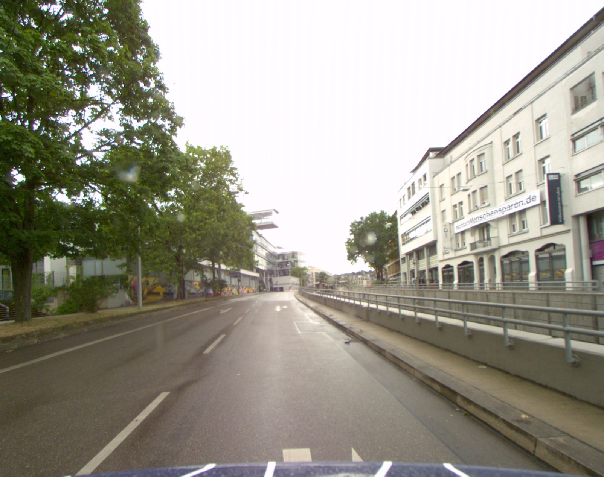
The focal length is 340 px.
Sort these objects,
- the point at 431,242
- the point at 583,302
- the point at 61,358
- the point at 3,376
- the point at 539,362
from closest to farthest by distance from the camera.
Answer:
the point at 539,362 < the point at 3,376 < the point at 61,358 < the point at 583,302 < the point at 431,242

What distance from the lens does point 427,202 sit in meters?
52.2

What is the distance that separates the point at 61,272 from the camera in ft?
99.7

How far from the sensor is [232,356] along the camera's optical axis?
785cm

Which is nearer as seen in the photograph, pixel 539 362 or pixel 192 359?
pixel 539 362

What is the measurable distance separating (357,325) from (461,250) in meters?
35.7

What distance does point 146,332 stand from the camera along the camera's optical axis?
41.6 feet

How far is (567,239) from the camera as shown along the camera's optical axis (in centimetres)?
2845

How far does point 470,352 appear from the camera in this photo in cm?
565

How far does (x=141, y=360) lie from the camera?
303 inches

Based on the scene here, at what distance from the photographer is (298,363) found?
277 inches

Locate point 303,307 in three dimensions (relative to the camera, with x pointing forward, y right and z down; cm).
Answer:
(2339, 1, 484)

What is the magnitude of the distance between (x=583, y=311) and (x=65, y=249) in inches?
864

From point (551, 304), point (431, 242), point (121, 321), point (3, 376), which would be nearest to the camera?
point (3, 376)

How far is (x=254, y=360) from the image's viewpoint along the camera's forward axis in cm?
737

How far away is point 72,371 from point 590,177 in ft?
108

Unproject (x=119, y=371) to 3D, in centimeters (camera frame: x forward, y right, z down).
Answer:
(665, -392, 282)

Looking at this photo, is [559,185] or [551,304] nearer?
[551,304]

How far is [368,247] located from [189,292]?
4815 cm

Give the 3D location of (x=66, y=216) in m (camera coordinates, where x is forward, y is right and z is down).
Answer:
(17.41, -12.48, -1.16)

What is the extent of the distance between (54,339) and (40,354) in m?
2.34

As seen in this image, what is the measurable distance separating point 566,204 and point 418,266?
3041 cm

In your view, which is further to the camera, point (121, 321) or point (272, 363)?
point (121, 321)
